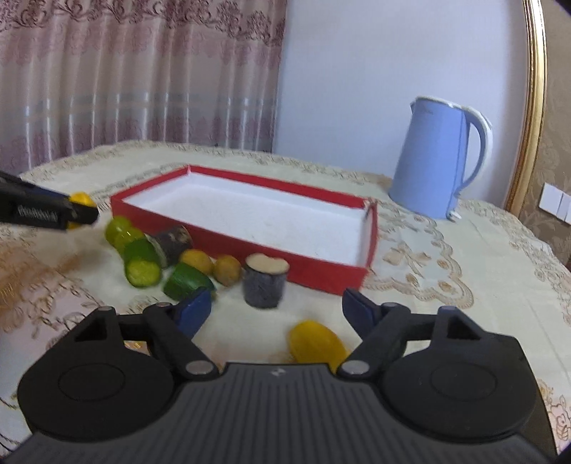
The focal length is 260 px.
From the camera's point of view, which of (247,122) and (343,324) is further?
(247,122)

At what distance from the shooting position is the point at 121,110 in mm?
899

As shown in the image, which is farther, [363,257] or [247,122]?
[247,122]

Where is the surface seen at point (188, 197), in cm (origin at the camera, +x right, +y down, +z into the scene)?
(-13.7, -4.4, 39.7)

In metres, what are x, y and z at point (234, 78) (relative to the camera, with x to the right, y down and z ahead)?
(-0.221, -0.760, 1.210)

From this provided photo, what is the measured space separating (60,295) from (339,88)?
4.395 feet

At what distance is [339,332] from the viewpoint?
193mm

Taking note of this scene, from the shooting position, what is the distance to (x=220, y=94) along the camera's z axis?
3.857 feet

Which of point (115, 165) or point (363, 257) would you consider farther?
point (115, 165)

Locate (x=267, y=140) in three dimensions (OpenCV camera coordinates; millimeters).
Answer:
(-56, -497, 1488)

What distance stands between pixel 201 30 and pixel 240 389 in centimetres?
128.8

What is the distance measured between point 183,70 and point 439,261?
1.170m

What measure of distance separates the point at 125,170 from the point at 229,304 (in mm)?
460

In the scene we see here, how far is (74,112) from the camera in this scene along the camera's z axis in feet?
2.339

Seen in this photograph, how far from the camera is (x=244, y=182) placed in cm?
42.7

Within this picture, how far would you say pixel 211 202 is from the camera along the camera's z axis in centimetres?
38.7

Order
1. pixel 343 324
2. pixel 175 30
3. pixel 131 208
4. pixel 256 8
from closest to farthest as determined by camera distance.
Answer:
pixel 343 324, pixel 131 208, pixel 175 30, pixel 256 8

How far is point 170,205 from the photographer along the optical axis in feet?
1.196

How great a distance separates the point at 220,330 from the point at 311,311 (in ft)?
0.253

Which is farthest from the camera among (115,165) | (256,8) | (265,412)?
(256,8)

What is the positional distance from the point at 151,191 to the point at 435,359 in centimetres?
40.2

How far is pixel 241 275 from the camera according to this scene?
0.230m

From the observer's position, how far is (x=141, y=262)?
201 mm
